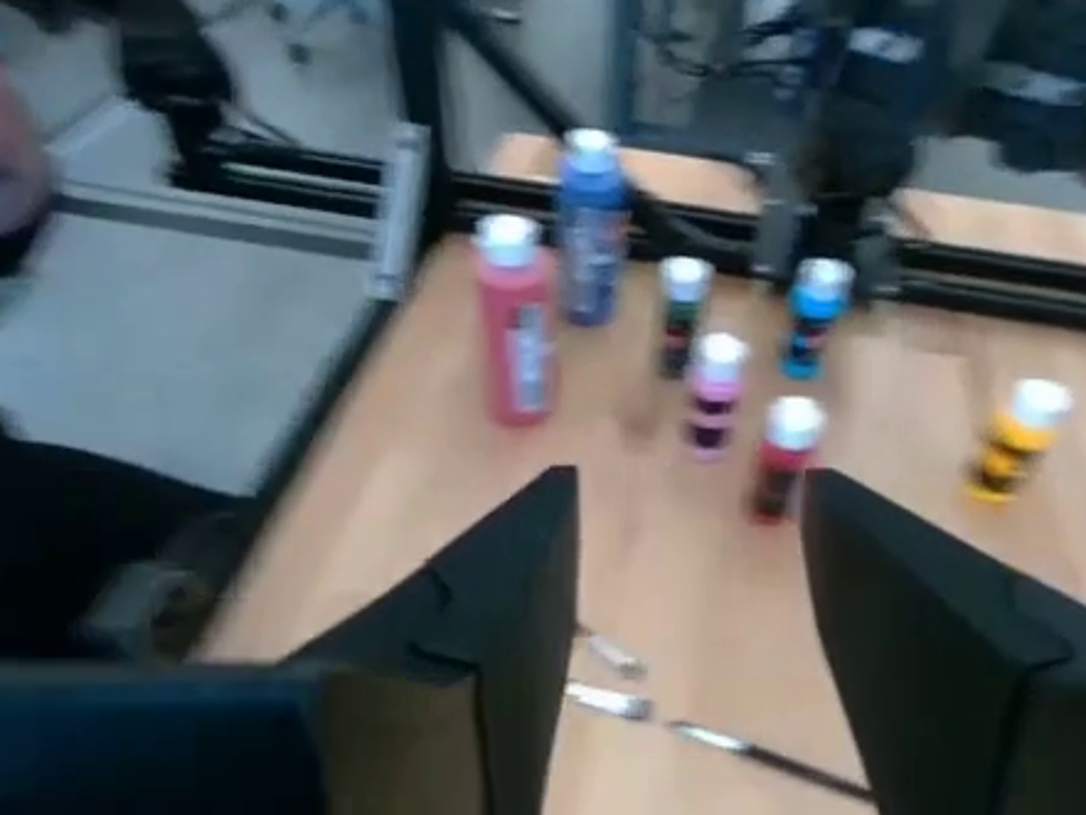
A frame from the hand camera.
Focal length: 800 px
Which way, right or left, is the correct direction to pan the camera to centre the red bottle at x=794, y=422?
Right.
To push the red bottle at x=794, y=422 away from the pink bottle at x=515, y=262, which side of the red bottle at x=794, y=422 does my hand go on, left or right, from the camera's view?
Left.
